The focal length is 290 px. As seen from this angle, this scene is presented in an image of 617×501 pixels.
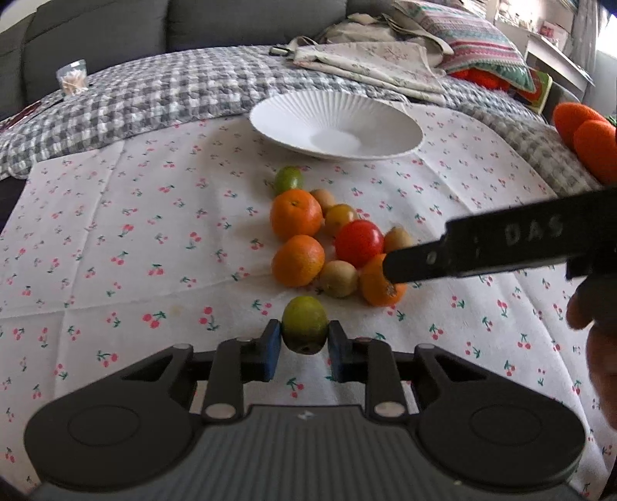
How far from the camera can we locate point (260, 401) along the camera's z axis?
153mm

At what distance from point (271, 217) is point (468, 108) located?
49.2 centimetres

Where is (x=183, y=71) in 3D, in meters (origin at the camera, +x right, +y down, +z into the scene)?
(-0.210, -0.327, 0.388)

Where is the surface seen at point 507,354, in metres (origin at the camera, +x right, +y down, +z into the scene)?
(0.156, 0.073, 0.171)

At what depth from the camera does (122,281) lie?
0.20 m

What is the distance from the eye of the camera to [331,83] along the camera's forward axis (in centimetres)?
42.2

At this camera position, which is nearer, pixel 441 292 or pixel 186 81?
pixel 441 292

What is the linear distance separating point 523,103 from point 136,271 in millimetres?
1038

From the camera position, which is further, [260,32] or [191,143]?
[260,32]

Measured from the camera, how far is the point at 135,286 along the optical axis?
0.20 metres

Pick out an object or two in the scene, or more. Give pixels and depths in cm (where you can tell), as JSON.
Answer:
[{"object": "empty white ribbed ceramic dish", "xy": [292, 112], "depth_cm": 36.2}, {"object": "small green-yellow oval fruit", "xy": [304, 325], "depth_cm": 14.2}, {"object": "grey checked blanket", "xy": [173, 92], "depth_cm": 36.0}, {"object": "dark grey sofa", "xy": [115, 30]}]

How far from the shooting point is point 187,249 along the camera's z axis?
8.93 inches

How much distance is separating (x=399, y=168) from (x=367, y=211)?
0.10 metres

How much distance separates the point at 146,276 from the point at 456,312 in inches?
9.63

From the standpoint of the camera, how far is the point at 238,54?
22.86 inches

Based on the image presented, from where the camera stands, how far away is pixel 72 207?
256 mm

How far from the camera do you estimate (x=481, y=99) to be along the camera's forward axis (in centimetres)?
50.9

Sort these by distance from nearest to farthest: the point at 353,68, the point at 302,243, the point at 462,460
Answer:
the point at 462,460 → the point at 302,243 → the point at 353,68
